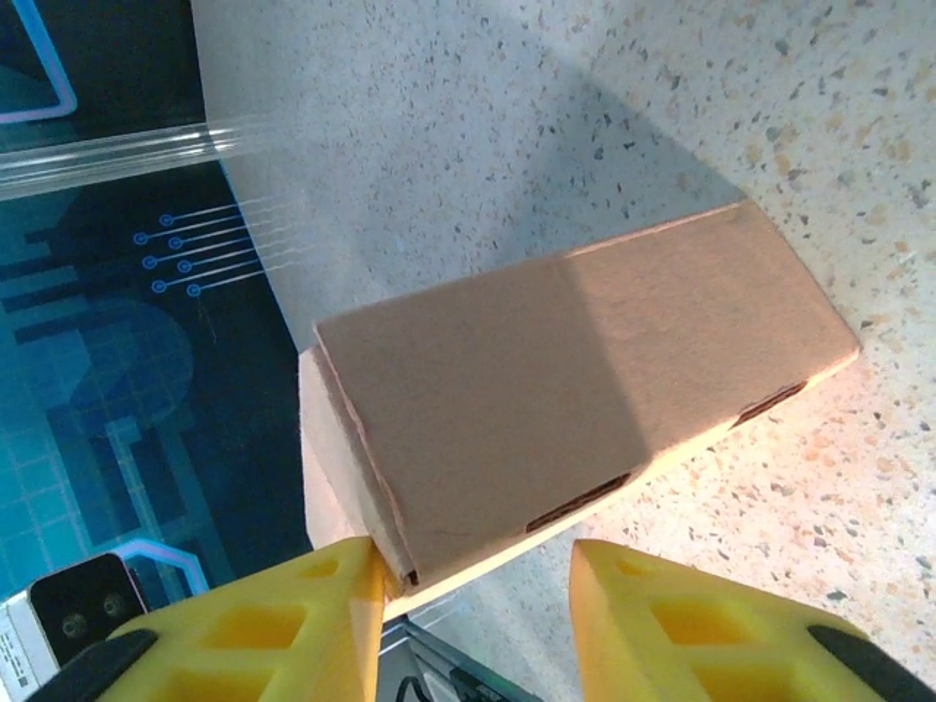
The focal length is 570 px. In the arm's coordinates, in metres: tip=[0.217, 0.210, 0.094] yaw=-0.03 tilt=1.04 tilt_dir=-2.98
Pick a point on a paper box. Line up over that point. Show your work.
Paper box: pixel (571, 397)
Where the gripper would land: (810, 389)
Error right in the picture ≈ -0.006 m
Error up in the picture ≈ 0.023 m
Picture right, in the arm's axes = (cos(yaw), sin(yaw)) = (cos(-0.03), sin(-0.03)) = (1.000, -0.030)
Picture up, in the arm's axes = (-sin(yaw), cos(yaw)) = (0.030, 1.000)
Move = error right × picture right + error up × picture up = -0.006 × (1.000, -0.030) + 0.023 × (0.030, 1.000) = (-0.005, 0.023) m
New position = tip + move = (0.217, 0.210) + (-0.005, 0.023) = (0.212, 0.233) m
Distance to move = √((-0.005)² + 0.023²) = 0.024 m
Lined up to begin with (within 0.02 m)? 0.024 ≥ 0.02, so no
